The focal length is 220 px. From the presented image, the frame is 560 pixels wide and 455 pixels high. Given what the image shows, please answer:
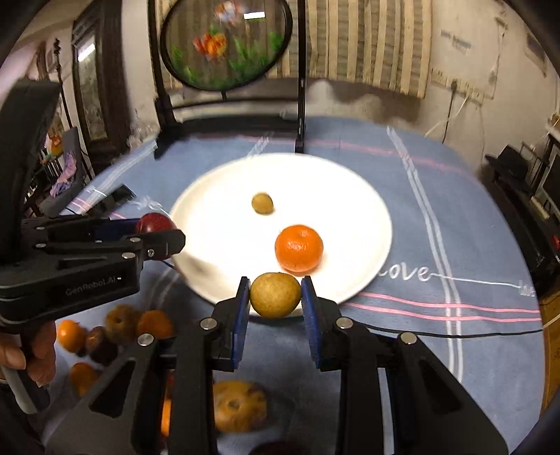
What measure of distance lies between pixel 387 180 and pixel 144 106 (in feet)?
5.182

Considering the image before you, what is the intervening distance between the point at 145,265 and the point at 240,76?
0.397 meters

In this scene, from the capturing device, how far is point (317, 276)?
205mm

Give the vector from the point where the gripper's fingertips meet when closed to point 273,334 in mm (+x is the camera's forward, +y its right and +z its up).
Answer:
(41, -4, -55)

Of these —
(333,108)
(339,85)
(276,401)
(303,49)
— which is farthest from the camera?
(333,108)

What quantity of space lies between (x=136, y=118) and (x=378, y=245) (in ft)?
5.671

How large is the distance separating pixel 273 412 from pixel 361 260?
6.44 inches

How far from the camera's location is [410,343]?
2.26 inches

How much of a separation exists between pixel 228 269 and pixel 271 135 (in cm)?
37.8

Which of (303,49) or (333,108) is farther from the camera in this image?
(333,108)

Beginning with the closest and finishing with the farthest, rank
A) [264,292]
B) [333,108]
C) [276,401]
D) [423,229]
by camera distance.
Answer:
[264,292] < [276,401] < [423,229] < [333,108]

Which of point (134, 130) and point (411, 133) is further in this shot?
point (134, 130)

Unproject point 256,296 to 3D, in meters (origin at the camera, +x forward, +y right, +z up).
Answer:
(0.105, -0.010, -0.035)

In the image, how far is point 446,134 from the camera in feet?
2.457

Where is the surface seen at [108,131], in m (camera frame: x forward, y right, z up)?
(1.049, -1.181, 0.683)

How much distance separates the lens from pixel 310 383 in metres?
0.137

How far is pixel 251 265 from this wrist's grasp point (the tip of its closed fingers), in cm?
9.3

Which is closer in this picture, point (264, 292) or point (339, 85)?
point (264, 292)

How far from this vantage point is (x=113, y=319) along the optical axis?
0.148m

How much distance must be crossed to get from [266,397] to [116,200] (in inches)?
15.38

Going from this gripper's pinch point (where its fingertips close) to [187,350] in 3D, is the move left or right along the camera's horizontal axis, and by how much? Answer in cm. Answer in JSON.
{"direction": "left", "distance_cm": 3.0}

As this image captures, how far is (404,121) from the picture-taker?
0.832m

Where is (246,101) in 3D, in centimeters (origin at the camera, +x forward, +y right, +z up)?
(39.9, -6.5, 27.0)

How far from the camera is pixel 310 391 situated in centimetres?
13.2

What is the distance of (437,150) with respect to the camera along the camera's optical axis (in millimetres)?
405

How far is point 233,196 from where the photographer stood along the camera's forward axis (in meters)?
0.298

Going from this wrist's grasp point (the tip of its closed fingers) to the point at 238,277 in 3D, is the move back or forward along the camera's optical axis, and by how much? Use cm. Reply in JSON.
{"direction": "forward", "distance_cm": 7.9}
